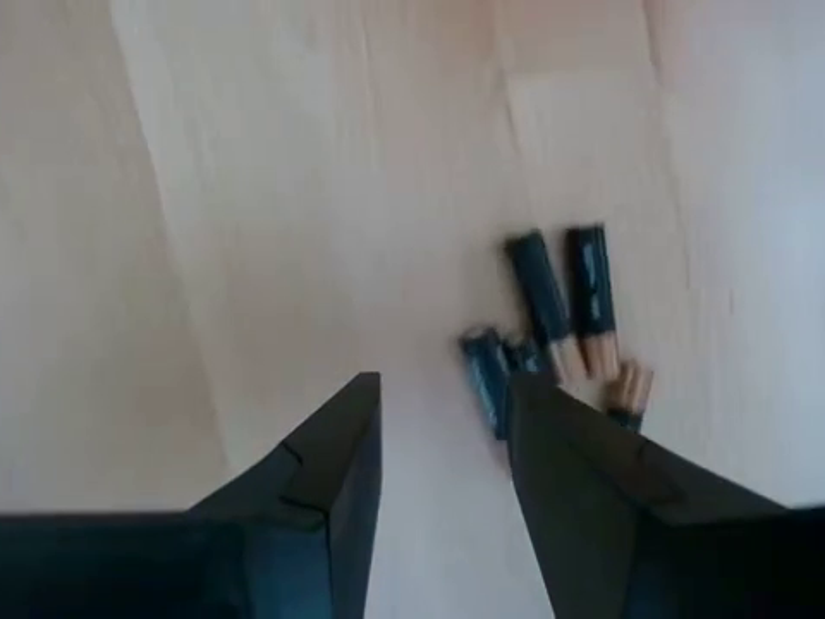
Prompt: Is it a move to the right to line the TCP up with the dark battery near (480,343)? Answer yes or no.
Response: yes

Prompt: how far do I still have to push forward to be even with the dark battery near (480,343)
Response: around 4 centimeters

